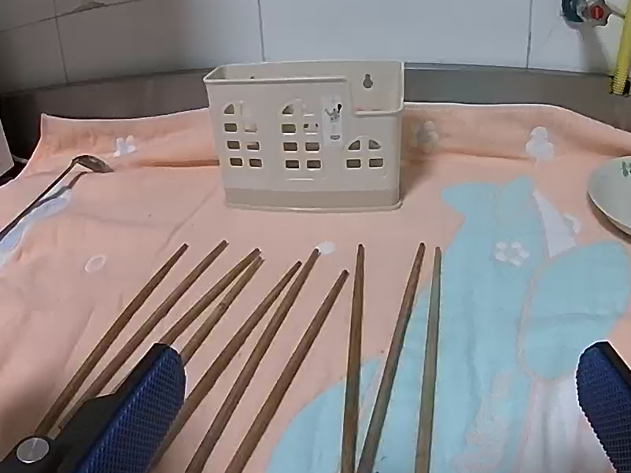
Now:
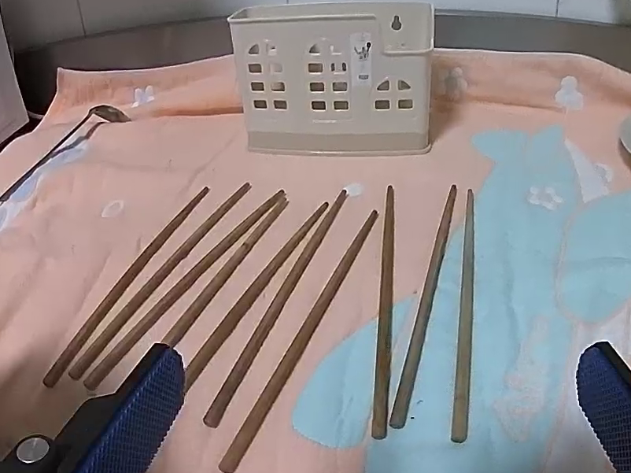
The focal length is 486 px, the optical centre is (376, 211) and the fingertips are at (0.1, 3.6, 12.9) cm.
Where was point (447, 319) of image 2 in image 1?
[411, 378]
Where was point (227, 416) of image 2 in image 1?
[207, 469]
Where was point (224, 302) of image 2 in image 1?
[203, 360]
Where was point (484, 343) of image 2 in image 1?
[446, 401]
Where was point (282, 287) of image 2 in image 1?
[257, 345]
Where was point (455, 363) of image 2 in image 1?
[418, 420]
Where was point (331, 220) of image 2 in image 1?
[304, 279]
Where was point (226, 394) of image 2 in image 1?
[205, 448]
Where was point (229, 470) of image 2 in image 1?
out of view
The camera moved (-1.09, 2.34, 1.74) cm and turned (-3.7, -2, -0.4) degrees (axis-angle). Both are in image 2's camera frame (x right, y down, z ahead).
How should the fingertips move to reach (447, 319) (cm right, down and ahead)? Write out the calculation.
In image 1: (411, 378)
Lens distortion: too large to triangulate
Depth by eye ≈ 30.2 cm
Right of the camera ≈ 4.5 cm
Down from the camera ≈ 6.9 cm
From the fingertips = (right, down, depth) − fingertips = (4.5, 6.9, 30.2) − (0.1, 3.6, 12.9) = (4.4, 3.3, 17.3) cm
Is that point where the fingertips would close? no
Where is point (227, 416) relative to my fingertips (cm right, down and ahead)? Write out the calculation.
In image 1: (207, 469)
Lens distortion: too large to triangulate
Depth by eye ≈ 24.4 cm
Right of the camera ≈ -8.2 cm
Down from the camera ≈ 11.4 cm
From the fingertips = (right, down, depth) − fingertips = (-8.2, 11.4, 24.4) − (0.1, 3.6, 12.9) = (-8.3, 7.8, 11.5) cm
Is that point where the fingertips would close? no
